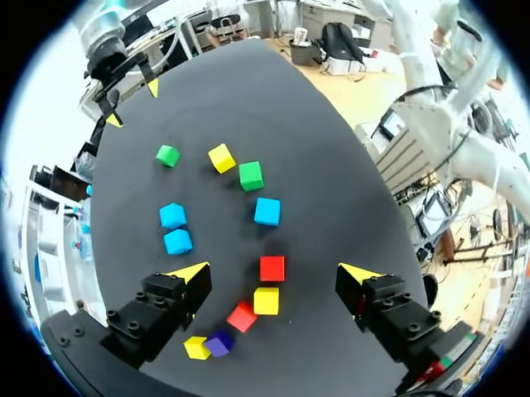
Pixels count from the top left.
<question>the red cube at pixel <272, 269>, width
A. 3 cm B. 6 cm C. 2 cm</question>
<answer>A. 3 cm</answer>
<question>Measure the straight-line distance from the red cube at pixel <272, 269> to the yellow cube at pixel <266, 300>.
A. 8 cm B. 4 cm</question>
<answer>B. 4 cm</answer>
